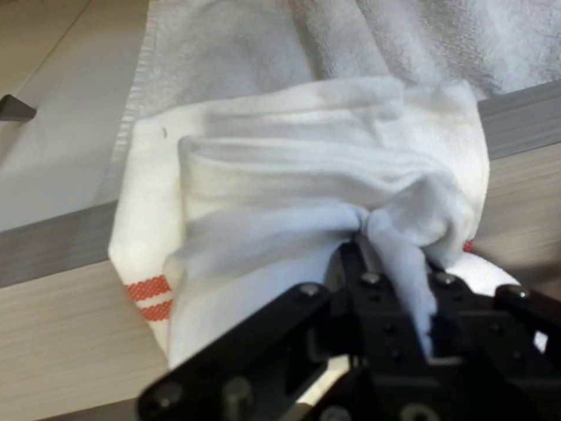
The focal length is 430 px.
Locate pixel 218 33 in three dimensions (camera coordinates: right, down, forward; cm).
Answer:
(-5.8, -16.6, 40.4)

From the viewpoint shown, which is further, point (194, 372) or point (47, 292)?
point (47, 292)

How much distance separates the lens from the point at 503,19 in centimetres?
25.2

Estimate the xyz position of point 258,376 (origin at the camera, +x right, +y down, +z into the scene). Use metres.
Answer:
(-0.005, 0.037, 0.097)

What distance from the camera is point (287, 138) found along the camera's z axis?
6.51 inches

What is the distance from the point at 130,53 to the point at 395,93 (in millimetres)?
358

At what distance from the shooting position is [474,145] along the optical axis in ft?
0.506

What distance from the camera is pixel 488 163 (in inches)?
6.10

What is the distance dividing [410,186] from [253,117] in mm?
67

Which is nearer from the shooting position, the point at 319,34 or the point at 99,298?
the point at 99,298

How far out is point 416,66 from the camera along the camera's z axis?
0.259 m

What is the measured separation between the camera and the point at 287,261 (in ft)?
0.495

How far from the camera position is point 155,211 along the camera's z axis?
0.561 feet

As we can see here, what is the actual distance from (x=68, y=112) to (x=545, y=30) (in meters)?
0.364

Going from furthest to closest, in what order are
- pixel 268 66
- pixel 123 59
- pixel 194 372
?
pixel 123 59, pixel 268 66, pixel 194 372

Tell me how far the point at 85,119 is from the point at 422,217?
0.313m

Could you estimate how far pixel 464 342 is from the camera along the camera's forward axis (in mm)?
97

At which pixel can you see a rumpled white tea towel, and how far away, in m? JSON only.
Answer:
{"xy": [278, 181], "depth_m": 0.159}
